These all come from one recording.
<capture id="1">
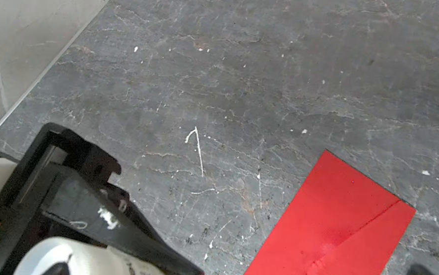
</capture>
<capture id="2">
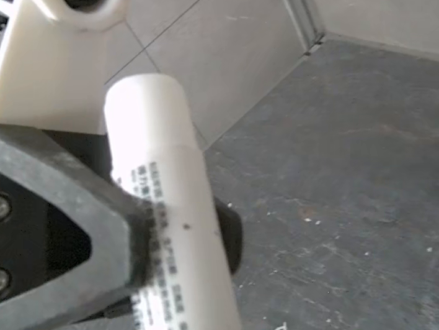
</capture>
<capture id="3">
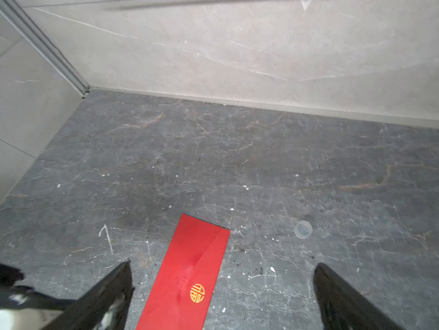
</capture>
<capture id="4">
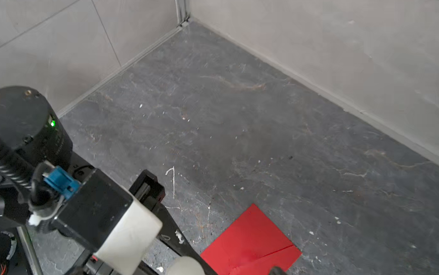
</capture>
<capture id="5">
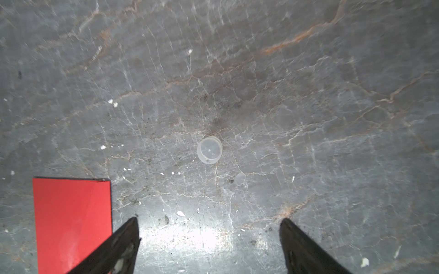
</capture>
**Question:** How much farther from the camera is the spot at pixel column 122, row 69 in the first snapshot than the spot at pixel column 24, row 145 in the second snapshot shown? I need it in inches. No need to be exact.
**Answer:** 18 inches

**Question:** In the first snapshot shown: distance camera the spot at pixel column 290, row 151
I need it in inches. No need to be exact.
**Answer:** about 16 inches

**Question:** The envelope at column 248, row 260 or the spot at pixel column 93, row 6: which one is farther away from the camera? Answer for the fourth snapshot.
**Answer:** the spot at pixel column 93, row 6

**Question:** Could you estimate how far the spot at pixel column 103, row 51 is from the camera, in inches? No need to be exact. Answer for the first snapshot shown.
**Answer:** about 24 inches

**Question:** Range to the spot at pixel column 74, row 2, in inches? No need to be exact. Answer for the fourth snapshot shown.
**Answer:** about 20 inches

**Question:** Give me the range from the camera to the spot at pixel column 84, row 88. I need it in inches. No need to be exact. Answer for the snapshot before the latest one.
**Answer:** about 25 inches

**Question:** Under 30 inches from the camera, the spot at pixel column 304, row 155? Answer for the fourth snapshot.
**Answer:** yes

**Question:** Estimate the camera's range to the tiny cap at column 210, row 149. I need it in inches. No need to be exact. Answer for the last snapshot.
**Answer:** about 7 inches

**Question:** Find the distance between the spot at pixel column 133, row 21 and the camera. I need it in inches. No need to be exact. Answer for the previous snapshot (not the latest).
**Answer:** about 26 inches

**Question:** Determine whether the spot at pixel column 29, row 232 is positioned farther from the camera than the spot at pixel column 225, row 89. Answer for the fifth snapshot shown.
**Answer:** yes

